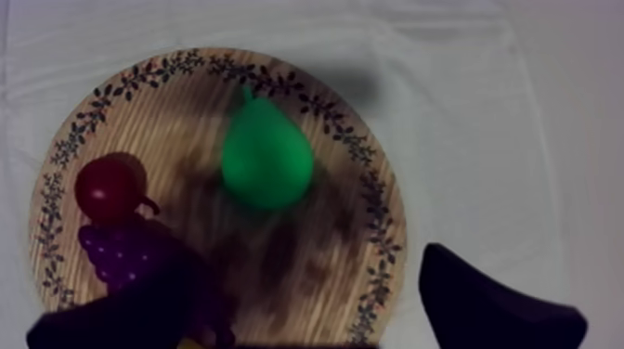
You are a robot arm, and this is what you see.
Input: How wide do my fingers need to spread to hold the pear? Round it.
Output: 6 cm.
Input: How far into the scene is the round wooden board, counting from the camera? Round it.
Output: 27 cm.
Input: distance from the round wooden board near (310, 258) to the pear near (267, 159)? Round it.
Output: 9 cm.
